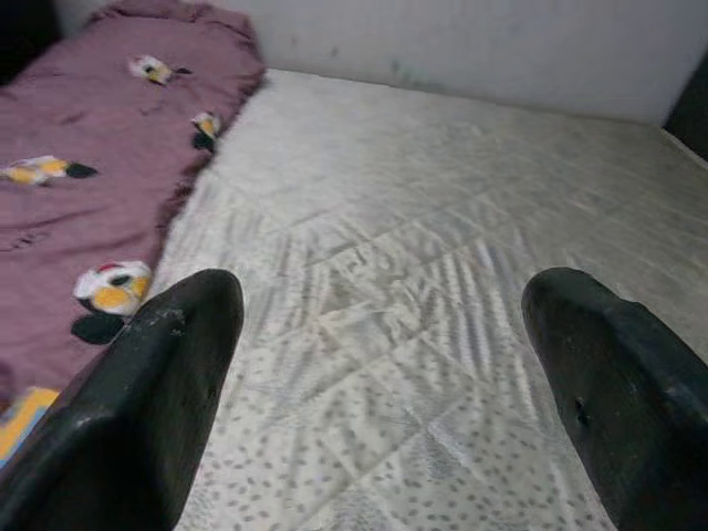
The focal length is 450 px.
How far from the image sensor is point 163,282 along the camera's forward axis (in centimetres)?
58.7

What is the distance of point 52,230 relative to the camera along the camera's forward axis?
59.9cm

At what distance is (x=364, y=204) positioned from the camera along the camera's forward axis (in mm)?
796

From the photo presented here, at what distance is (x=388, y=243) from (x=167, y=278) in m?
0.328

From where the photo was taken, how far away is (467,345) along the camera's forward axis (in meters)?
0.572

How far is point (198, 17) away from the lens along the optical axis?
1.165 m

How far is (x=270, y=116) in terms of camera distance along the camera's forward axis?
1.017m

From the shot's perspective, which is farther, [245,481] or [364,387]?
[364,387]

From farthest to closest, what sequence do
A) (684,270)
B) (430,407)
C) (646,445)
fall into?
(684,270) > (430,407) > (646,445)

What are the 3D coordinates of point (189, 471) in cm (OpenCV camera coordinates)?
(-2.8, 3.5, 7.6)

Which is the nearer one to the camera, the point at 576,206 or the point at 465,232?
the point at 465,232

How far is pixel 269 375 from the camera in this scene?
1.637 ft

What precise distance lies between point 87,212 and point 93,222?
26 mm

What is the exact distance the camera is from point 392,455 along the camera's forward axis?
0.447 metres

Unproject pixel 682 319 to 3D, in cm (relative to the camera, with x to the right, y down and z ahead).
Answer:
(48.9, 7.9, 67.6)

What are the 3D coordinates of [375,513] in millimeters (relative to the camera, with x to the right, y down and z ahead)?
(16, 221, 403)

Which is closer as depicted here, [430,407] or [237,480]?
[237,480]

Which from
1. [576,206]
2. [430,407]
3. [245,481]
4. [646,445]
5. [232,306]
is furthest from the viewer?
[576,206]

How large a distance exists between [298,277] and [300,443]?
24.4 centimetres

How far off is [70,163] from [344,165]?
1.550ft

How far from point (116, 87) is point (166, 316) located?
107.4cm

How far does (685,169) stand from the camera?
1116 millimetres

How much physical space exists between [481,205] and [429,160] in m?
0.176
